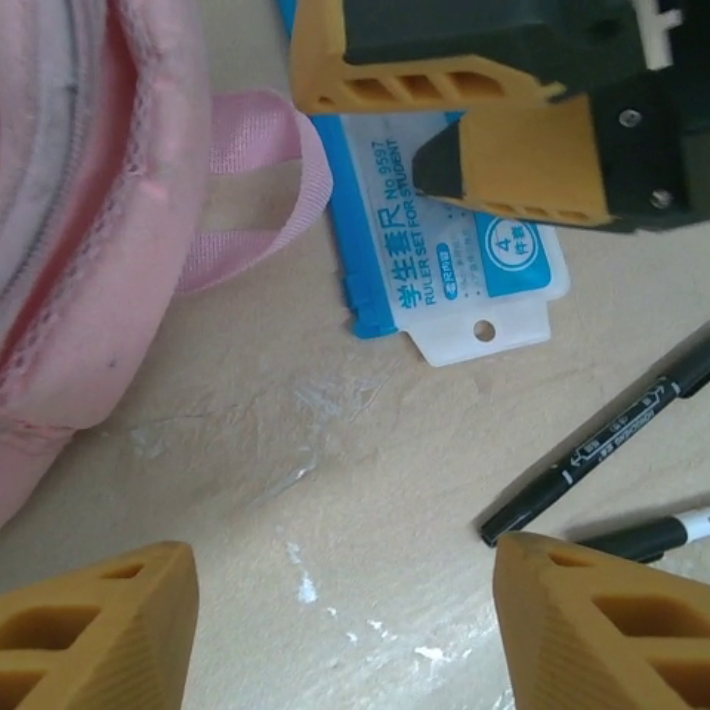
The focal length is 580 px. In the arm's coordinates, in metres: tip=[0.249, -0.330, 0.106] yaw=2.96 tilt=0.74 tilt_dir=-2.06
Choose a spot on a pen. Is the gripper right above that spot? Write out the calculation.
Pen: pixel (685, 377)
Spot straight below the gripper: (264, 531)
Gap right in the picture: about 0.153 m
Gap up in the picture: about 0.053 m
Picture right, in the arm's axes = (cos(yaw), sin(yaw)) = (cos(2.96), sin(2.96)) = (-0.984, 0.181)
Picture up, in the arm's axes = (-sin(yaw), cos(yaw)) = (-0.181, -0.984)
Move = gap right * picture right + gap up * picture up = 0.153 * (-0.984, 0.181) + 0.053 * (-0.181, -0.984) = (-0.160, -0.024) m
Target = tip + move = (0.249, -0.330) + (-0.160, -0.024) = (0.089, -0.354) m
Length of the move = sqrt((-0.160)^2 + (-0.024)^2) = 0.162 m
Lined up (within 0.02 m)? 0.162 >= 0.02, so no
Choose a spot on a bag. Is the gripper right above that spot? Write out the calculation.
Bag: pixel (48, 147)
Spot straight below the gripper: (264, 531)
Gap right in the picture: about -0.056 m
Gap up in the picture: about 0.077 m
Picture right, in the arm's axes = (cos(yaw), sin(yaw)) = (cos(2.96), sin(2.96)) = (-0.984, 0.181)
Picture up, in the arm's axes = (-sin(yaw), cos(yaw)) = (-0.181, -0.984)
Move = gap right * picture right + gap up * picture up = -0.056 * (-0.984, 0.181) + 0.077 * (-0.181, -0.984) = (0.041, -0.086) m
Target = tip + move = (0.249, -0.330) + (0.041, -0.086) = (0.290, -0.416) m
Length of the move = sqrt(0.041^2 + (-0.086)^2) = 0.095 m
Lined up (within 0.02 m)? 0.095 >= 0.02, so no
